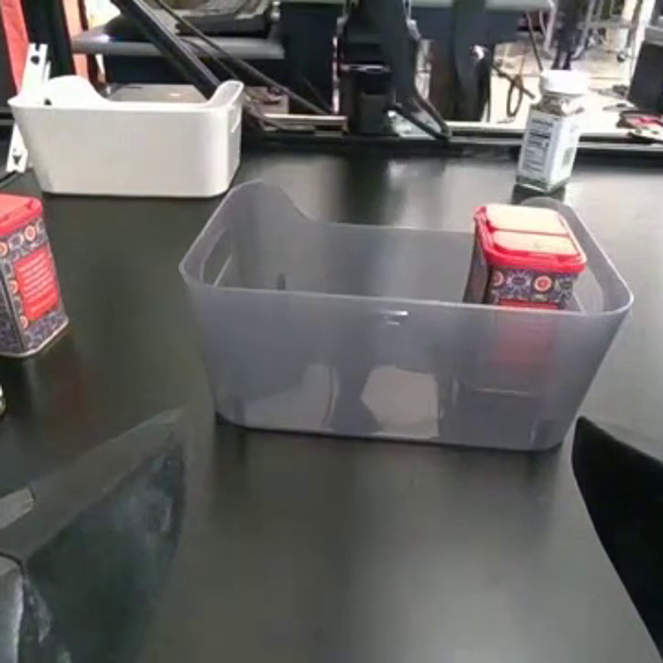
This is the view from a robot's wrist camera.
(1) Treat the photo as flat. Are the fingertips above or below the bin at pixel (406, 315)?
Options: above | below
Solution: below
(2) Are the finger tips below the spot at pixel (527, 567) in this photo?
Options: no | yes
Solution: no
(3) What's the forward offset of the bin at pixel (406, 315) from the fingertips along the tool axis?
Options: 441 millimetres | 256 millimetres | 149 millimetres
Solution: 149 millimetres
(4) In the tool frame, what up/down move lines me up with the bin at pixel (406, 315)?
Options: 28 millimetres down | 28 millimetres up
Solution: 28 millimetres down
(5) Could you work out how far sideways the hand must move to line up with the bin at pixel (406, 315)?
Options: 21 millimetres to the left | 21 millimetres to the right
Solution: 21 millimetres to the right
